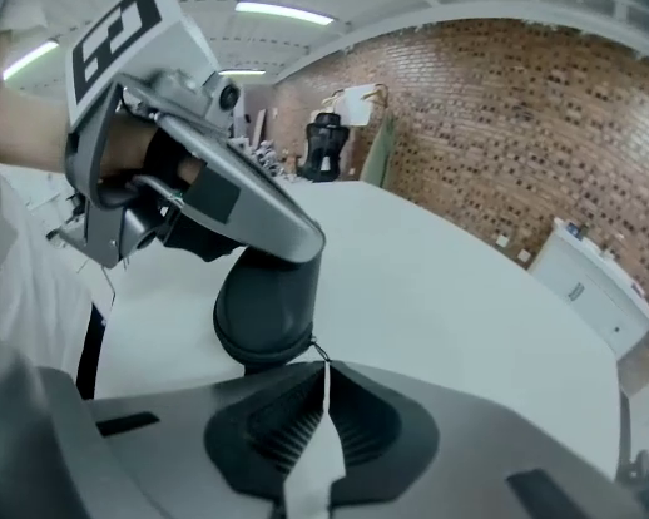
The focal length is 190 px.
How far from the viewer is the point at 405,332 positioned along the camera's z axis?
175 millimetres

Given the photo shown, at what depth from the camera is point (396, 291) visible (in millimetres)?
223

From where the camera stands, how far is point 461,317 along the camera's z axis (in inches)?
7.44

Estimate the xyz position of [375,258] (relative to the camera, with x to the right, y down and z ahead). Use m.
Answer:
(0.075, -0.001, 0.274)

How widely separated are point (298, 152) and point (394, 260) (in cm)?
489.6

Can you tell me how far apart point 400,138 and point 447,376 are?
260.5cm

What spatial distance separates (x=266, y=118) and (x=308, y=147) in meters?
5.701

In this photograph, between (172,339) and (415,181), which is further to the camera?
(415,181)

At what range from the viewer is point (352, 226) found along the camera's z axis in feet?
1.157

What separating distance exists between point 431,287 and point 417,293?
2.7 cm

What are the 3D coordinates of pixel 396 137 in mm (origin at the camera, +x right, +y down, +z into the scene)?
(887, -1521, 2066)

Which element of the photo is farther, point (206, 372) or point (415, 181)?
point (415, 181)

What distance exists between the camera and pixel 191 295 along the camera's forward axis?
19.4 cm

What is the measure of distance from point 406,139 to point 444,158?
0.551 m

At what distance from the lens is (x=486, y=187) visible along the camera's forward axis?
1.380 meters

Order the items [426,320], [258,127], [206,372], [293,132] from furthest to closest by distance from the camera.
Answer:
1. [258,127]
2. [293,132]
3. [426,320]
4. [206,372]

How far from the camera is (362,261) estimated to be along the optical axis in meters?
0.268

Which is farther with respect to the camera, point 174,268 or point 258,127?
point 258,127

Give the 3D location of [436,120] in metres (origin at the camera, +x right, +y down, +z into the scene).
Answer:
(1.166, -1.462, 1.586)

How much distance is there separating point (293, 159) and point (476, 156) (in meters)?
3.192

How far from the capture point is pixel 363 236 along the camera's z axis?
0.327 meters

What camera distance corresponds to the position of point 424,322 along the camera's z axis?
18.5 cm

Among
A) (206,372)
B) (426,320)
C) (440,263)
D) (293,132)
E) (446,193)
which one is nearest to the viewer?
(206,372)
